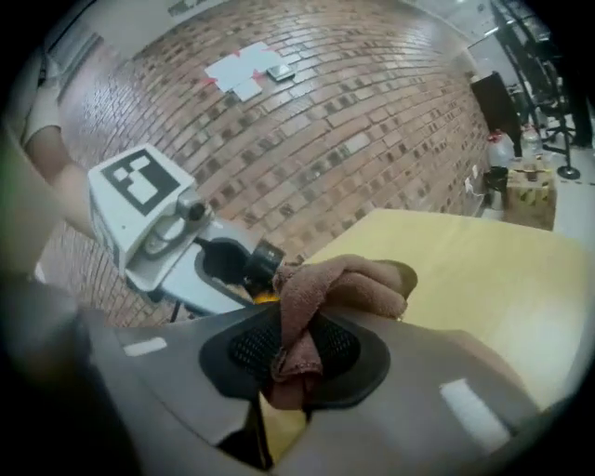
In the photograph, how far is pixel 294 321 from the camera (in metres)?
0.080

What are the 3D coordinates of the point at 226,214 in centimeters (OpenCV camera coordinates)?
(-25.9, -6.8, 47.8)

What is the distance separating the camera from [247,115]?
1.354ft

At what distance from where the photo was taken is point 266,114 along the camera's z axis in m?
0.420

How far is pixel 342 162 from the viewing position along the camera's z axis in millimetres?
487

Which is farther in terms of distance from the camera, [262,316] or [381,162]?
[381,162]

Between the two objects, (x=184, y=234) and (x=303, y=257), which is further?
(x=303, y=257)

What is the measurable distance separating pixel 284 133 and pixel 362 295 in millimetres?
544

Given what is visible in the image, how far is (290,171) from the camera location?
0.475 metres

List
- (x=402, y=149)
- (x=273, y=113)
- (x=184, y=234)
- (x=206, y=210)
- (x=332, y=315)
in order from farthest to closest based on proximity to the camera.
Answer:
(x=402, y=149) > (x=273, y=113) > (x=206, y=210) > (x=184, y=234) > (x=332, y=315)

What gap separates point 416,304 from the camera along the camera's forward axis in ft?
0.510

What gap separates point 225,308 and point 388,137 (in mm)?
764

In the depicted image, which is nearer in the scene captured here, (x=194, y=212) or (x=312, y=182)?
(x=194, y=212)

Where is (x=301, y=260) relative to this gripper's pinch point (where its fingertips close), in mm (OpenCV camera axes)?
(24, 56, 436)

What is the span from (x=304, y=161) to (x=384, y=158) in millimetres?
350

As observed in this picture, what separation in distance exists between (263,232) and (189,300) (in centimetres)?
42.7

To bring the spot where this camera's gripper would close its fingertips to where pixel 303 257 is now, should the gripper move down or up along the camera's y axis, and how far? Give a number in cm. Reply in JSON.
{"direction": "down", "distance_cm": 4.1}

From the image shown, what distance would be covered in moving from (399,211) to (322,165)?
1.017 feet

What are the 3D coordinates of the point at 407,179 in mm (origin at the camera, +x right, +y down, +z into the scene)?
(510, -246, 530)

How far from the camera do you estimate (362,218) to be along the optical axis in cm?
53.8

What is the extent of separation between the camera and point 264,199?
1.590 feet

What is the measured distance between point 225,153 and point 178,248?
0.476 metres

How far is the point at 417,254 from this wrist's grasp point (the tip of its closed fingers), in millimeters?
269

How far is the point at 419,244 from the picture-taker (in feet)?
0.775

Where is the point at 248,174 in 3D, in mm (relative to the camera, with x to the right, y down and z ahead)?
(-172, -207, 461)

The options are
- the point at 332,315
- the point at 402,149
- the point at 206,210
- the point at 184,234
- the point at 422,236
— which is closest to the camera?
the point at 332,315

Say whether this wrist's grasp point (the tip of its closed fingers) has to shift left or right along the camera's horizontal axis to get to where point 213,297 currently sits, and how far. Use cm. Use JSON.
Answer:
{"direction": "left", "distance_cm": 6.0}
